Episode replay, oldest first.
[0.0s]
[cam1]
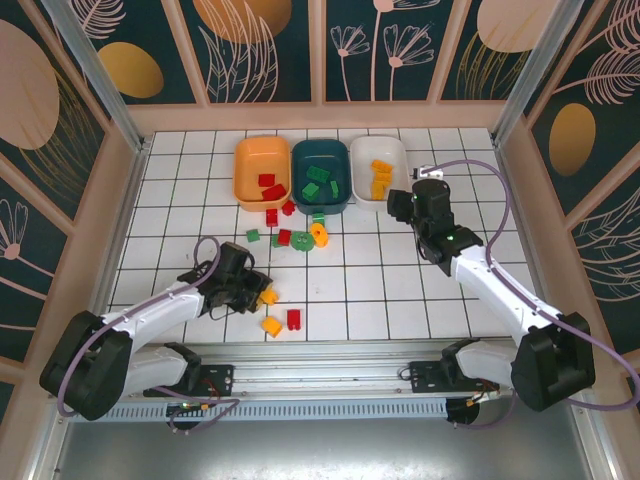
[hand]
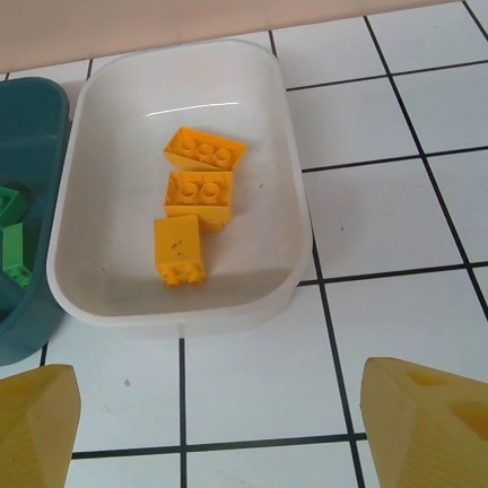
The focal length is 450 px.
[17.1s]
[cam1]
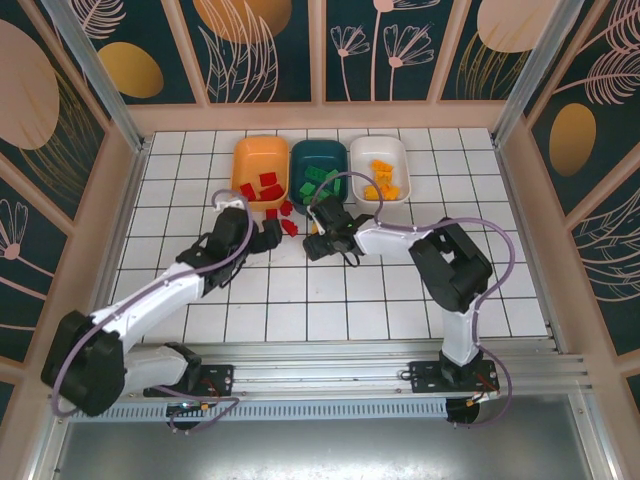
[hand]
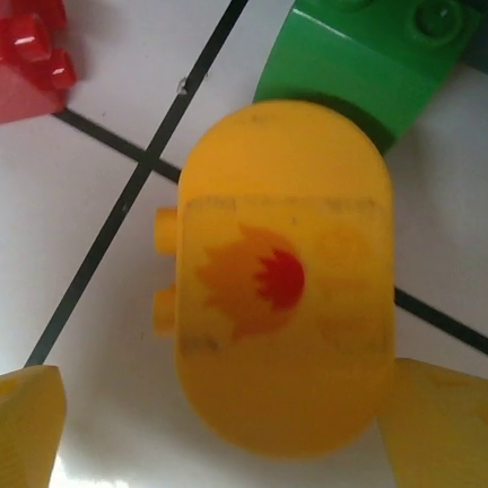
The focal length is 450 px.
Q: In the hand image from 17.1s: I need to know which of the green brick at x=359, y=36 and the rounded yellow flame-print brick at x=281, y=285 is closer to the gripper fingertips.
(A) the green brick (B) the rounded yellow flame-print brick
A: (B)
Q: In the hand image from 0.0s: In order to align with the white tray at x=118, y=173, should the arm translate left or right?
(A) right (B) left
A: (B)
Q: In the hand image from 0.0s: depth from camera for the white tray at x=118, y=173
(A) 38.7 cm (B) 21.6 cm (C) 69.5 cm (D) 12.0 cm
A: (A)
